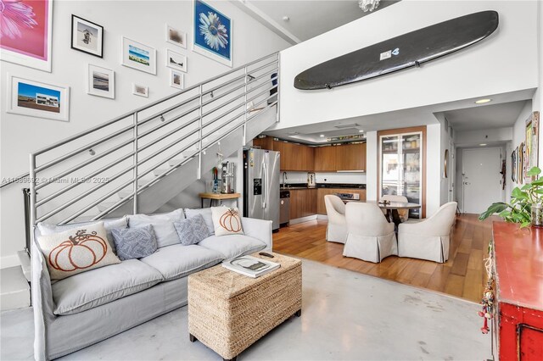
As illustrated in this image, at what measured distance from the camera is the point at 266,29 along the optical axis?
6.35 metres

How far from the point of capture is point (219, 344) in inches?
66.1

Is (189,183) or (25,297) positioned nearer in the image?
(25,297)

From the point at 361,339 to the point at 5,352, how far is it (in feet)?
8.25

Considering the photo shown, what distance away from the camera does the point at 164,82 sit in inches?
170

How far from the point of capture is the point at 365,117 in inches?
158

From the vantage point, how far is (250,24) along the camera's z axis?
5.91 metres

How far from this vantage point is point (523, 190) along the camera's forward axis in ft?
6.82

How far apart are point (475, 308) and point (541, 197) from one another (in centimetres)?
125

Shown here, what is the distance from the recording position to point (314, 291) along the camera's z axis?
272cm

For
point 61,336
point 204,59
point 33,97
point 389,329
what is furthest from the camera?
point 204,59

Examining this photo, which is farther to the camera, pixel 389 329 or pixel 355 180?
pixel 355 180

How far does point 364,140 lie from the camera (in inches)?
275

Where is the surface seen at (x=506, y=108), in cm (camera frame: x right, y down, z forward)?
(396, -122, 430)

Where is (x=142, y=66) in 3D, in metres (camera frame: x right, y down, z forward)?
(-2.03, -1.79, 4.02)

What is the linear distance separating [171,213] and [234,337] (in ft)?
6.23

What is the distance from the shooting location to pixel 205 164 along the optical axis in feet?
11.8

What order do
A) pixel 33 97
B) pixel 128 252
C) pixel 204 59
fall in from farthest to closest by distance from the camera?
pixel 204 59, pixel 33 97, pixel 128 252

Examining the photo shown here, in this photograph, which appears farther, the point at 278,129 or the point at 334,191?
the point at 334,191

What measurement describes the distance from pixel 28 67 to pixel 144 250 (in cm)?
258

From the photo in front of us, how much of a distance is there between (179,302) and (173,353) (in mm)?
632

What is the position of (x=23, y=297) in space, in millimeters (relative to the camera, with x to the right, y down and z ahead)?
(-2259, 1062, 2330)

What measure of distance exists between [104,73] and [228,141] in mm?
1944
